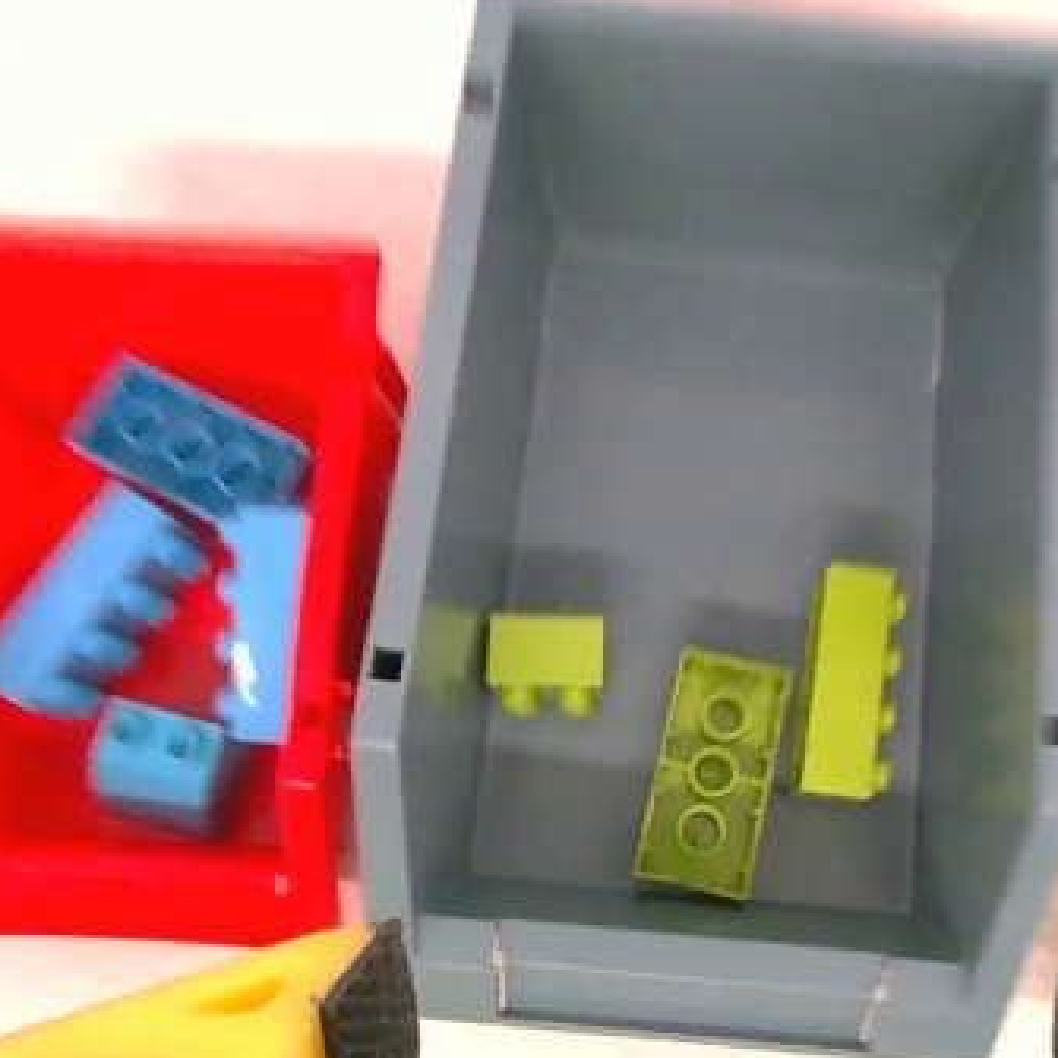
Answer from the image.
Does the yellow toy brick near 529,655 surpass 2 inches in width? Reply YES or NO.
NO
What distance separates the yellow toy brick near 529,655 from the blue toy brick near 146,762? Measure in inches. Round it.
4 inches
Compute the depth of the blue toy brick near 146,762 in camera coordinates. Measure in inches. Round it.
13 inches
